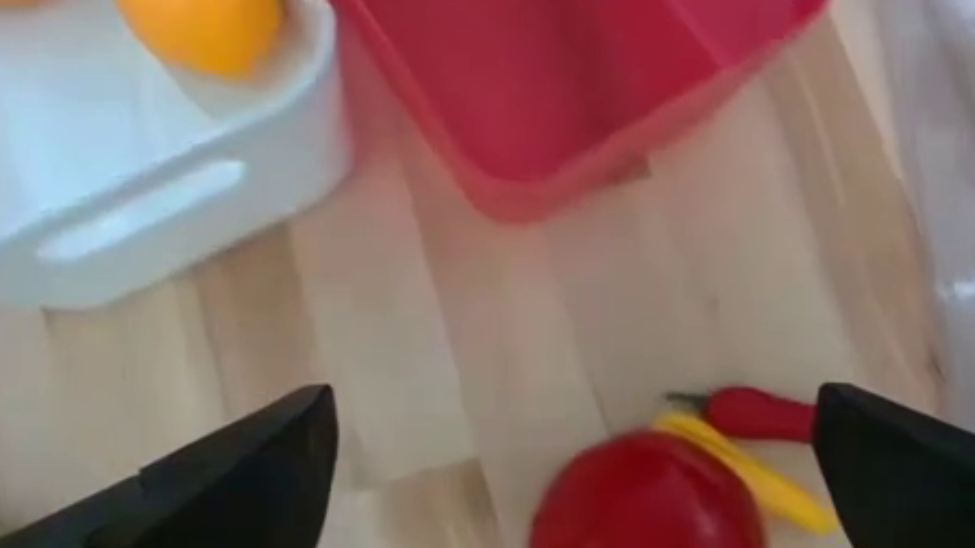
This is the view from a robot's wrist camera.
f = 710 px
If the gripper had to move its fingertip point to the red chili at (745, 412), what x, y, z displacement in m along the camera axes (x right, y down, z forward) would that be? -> (0.067, 0.018, 0.124)
